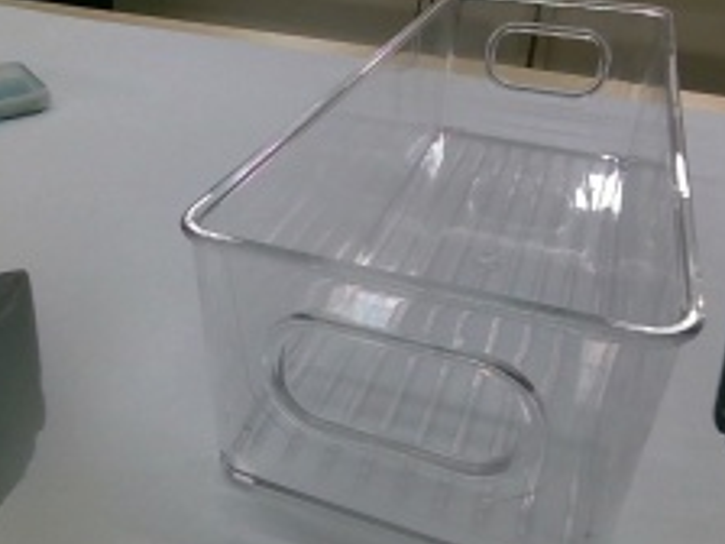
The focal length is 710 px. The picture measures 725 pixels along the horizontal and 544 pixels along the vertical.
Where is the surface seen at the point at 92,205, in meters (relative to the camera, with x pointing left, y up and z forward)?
(0.117, 0.029, 0.295)

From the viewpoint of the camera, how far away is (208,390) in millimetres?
207

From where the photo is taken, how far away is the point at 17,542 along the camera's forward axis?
0.162 meters

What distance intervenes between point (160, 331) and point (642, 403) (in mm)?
152

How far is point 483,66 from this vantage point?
1.147 ft

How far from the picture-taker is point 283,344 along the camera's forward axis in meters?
0.150

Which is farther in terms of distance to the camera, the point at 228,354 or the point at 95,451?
the point at 95,451

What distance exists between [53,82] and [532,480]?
1.282 feet

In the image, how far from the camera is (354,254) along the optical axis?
26.3 cm

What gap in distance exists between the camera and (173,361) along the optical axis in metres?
0.217

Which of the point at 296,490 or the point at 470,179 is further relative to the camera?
the point at 470,179

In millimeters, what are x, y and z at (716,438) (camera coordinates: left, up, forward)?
(-98, -46, 204)

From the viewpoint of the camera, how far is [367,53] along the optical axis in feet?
1.814

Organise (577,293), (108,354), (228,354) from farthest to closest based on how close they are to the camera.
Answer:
(577,293) → (108,354) → (228,354)

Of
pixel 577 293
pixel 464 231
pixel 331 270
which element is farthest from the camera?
pixel 464 231

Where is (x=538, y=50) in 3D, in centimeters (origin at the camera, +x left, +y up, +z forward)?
(-36.6, 46.5, 148.5)

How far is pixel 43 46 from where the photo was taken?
480 mm

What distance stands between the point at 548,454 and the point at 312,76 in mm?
347

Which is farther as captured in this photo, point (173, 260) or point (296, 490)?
point (173, 260)

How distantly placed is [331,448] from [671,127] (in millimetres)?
127

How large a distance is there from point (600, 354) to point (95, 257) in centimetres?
19.8

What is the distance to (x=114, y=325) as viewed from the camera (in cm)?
22.9
